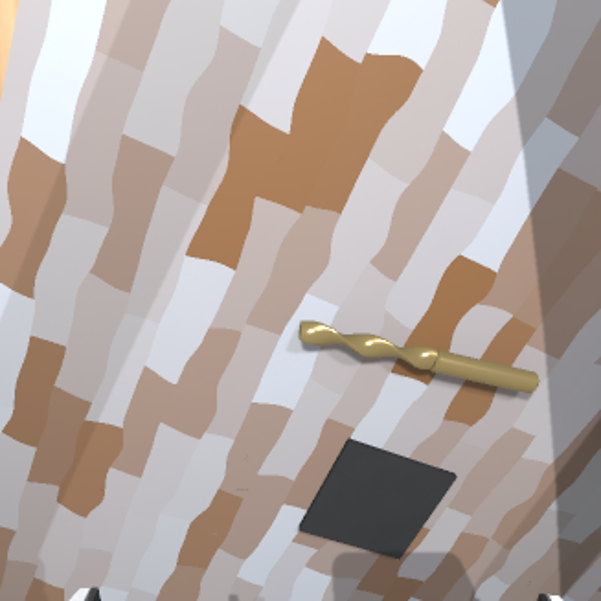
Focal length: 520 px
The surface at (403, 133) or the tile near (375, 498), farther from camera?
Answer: the tile near (375, 498)
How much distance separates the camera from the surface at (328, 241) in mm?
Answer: 213mm
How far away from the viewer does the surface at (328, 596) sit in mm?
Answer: 282mm
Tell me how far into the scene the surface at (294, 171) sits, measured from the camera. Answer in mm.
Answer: 203mm
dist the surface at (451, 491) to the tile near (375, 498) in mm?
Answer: 40mm
